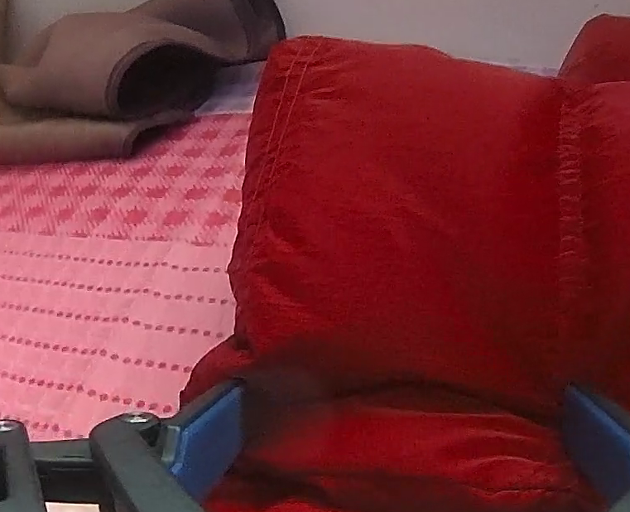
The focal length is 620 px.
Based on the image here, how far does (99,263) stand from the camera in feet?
0.966

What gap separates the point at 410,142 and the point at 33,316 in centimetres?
18.8

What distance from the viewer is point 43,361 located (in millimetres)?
235

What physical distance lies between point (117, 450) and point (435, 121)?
0.131 m

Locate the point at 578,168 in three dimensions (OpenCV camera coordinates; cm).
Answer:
(7.5, -2.5, 16.6)

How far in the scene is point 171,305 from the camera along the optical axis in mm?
257

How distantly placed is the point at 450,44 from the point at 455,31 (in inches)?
0.46

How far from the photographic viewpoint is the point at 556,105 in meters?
0.184

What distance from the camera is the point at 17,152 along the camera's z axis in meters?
0.418

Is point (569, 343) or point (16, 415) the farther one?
point (16, 415)

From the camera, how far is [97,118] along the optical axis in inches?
16.49

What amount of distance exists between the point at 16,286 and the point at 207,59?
0.824 feet

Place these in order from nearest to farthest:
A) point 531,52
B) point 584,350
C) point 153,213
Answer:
point 584,350
point 153,213
point 531,52

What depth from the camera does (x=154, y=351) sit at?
0.233 m

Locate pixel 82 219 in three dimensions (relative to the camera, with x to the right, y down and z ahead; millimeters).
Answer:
(-132, -19, 335)

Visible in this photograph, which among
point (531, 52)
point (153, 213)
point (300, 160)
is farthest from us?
point (531, 52)

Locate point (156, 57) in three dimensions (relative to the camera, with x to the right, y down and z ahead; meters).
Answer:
(-0.121, -0.145, 0.439)

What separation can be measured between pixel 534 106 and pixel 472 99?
20 mm

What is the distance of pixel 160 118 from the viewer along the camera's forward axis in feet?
1.364

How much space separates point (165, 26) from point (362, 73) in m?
0.313

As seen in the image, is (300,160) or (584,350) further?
(300,160)

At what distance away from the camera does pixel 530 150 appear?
6.80 inches

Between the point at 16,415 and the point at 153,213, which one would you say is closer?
the point at 16,415
